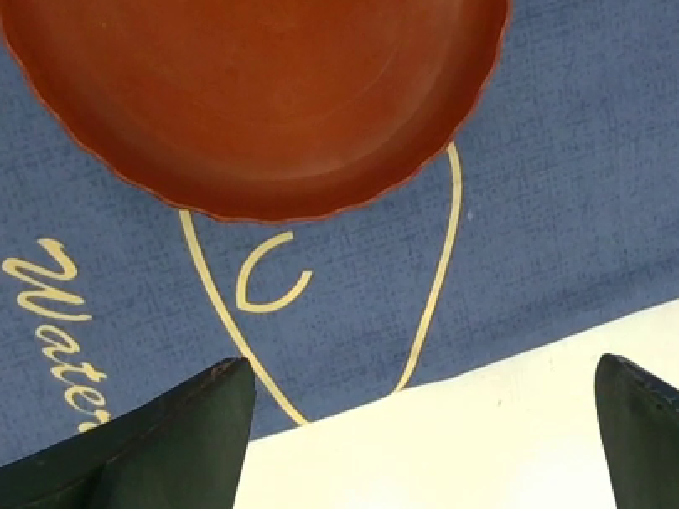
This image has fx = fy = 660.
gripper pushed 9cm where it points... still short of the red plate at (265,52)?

yes

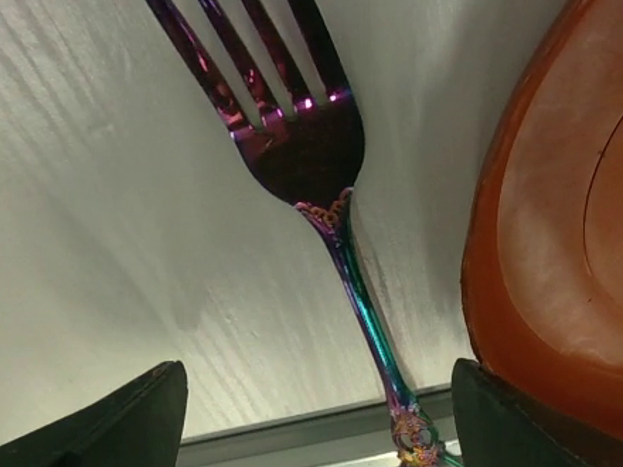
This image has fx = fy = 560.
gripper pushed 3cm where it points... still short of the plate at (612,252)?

no

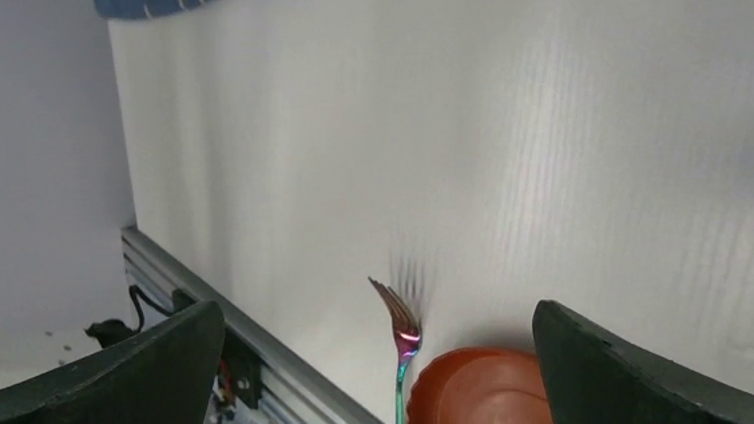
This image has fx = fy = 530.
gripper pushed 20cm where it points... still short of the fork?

no

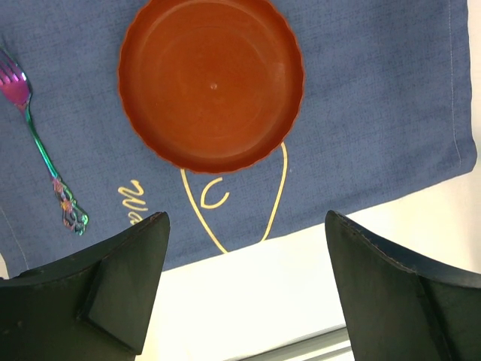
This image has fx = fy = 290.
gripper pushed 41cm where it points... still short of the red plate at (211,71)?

no

